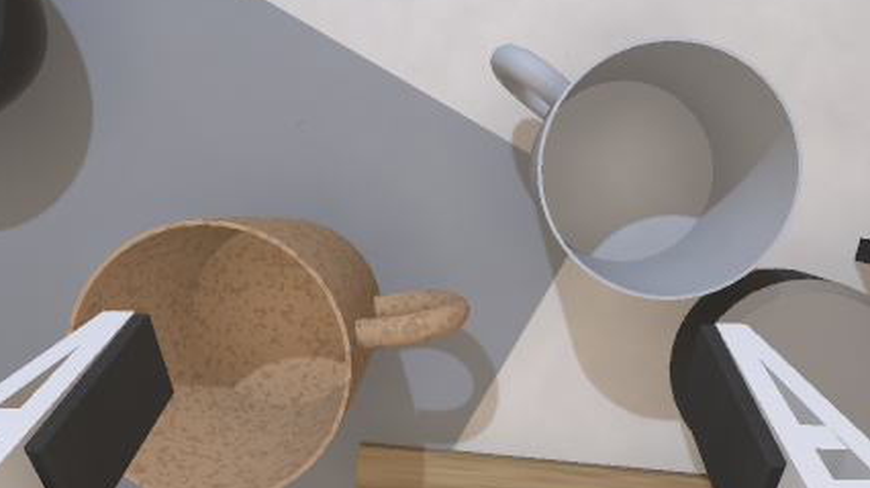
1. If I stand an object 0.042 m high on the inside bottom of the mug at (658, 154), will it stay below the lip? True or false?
True.
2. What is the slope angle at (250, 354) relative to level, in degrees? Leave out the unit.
0
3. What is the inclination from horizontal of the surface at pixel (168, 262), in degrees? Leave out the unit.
86
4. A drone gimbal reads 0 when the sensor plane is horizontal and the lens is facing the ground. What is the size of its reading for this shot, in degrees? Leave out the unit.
9
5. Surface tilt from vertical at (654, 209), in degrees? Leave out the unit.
90
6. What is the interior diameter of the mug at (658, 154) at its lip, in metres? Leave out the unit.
0.076
